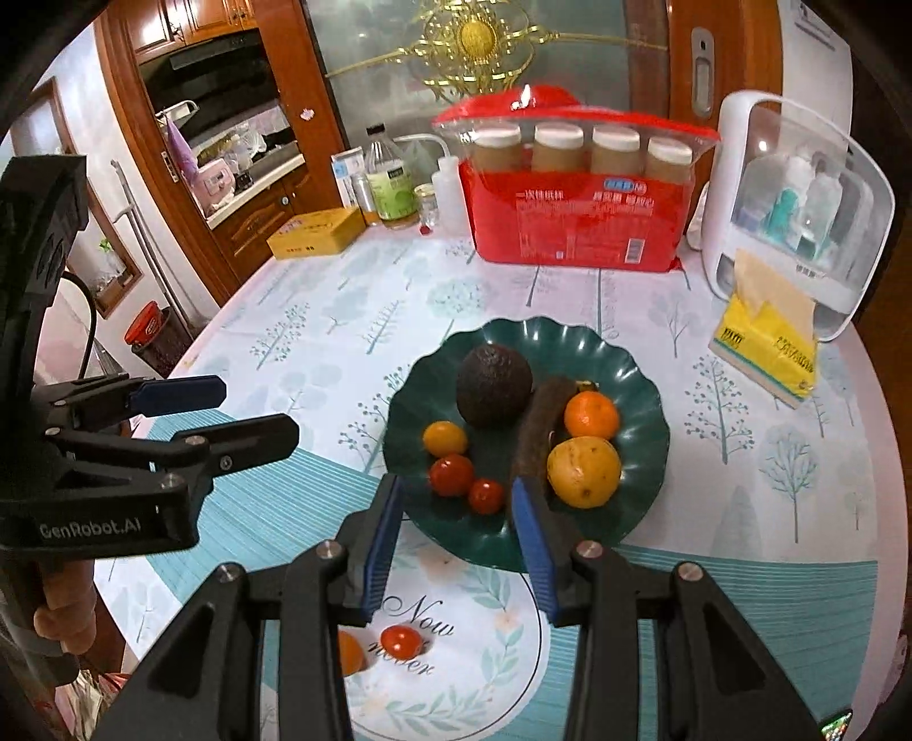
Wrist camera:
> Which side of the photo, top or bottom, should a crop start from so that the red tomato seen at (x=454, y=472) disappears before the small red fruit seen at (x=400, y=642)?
top
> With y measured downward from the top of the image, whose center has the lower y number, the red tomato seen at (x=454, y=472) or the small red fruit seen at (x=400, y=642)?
the red tomato
